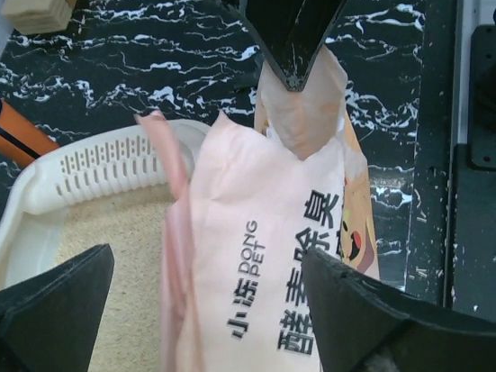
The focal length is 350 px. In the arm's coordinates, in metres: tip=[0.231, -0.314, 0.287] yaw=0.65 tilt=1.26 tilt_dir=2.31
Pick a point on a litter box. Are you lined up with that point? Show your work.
Litter box: pixel (112, 163)
Where the gripper would land if it went straight down: (224, 275)
Gap right in the picture ≈ -0.156 m
Gap up in the picture ≈ 0.159 m
Picture right, in the arm's axes = (cos(yaw), sin(yaw)) = (cos(0.65), sin(0.65)) = (0.796, 0.605)
Picture up, in the arm's axes = (-sin(yaw), cos(yaw)) = (-0.605, 0.796)
Move = gap right * picture right + gap up * picture up = -0.156 * (0.796, 0.605) + 0.159 * (-0.605, 0.796) = (-0.220, 0.032) m
Target = tip + move = (0.231, -0.314) + (-0.220, 0.032) = (0.011, -0.282) m
Distance to move = sqrt((-0.220)^2 + 0.032^2) = 0.222 m
Lined up (within 0.02 m)? 0.222 >= 0.02, so no
